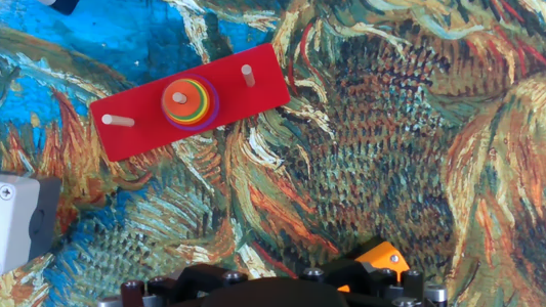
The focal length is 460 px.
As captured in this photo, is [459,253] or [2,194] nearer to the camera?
[2,194]

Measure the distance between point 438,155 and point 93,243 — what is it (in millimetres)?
334

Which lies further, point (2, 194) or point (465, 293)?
point (465, 293)

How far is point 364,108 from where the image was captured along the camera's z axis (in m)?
0.434

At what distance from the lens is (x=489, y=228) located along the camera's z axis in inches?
17.32

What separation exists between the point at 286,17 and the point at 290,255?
0.733 ft

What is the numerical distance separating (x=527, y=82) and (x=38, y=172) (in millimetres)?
464

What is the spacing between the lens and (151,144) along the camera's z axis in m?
0.427

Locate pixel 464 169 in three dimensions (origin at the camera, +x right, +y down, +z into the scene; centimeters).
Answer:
(18.1, 1.5, 43.8)

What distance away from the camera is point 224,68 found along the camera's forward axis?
16.66 inches

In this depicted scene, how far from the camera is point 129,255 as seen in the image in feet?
1.435

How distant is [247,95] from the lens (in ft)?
1.393

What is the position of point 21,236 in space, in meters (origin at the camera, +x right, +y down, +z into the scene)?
(-0.203, 0.067, 0.377)

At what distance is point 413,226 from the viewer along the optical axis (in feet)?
1.438

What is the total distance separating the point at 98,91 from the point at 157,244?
15.2 cm

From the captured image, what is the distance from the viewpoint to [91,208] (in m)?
0.435

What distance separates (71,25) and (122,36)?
0.048m

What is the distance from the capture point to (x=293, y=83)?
1.419 feet

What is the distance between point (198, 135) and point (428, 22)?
241 mm

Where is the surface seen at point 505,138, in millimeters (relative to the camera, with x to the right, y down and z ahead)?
(220, -14, 437)

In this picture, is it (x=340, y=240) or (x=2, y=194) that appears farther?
(x=340, y=240)
